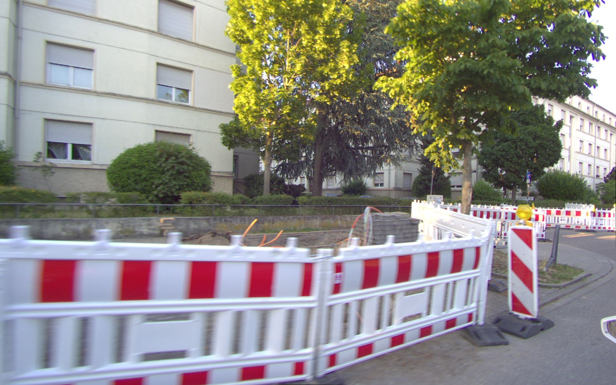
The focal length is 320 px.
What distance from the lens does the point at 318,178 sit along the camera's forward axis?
19.0m

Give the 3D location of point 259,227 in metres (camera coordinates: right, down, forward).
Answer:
(-1.59, 0.97, 9.82)

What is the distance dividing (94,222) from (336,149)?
1051 cm

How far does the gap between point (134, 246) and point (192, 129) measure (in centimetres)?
999

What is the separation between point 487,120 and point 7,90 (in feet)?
52.6

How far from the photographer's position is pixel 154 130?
47.9 ft

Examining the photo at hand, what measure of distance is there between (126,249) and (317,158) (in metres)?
13.6

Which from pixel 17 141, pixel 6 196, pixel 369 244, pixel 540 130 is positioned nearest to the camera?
pixel 369 244

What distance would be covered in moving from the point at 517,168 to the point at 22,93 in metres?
29.8

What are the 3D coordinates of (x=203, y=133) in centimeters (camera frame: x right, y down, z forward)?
(-532, -291, 1567)

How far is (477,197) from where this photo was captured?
79.7 ft

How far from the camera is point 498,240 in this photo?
951 centimetres

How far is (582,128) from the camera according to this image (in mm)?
46495

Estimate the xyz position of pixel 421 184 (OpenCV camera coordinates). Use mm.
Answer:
(10484, -968, 29850)

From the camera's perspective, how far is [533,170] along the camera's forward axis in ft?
79.8

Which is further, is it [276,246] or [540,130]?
[540,130]

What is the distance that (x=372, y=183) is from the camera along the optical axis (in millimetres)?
36553

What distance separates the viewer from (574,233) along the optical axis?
557 inches

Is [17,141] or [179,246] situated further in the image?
[17,141]

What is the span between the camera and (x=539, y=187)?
32.9 meters

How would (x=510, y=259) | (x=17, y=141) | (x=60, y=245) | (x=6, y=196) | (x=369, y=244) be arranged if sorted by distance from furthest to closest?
(x=17, y=141), (x=6, y=196), (x=60, y=245), (x=369, y=244), (x=510, y=259)

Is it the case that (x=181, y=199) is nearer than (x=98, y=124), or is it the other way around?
(x=181, y=199)

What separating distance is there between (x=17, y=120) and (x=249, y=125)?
8.97 m
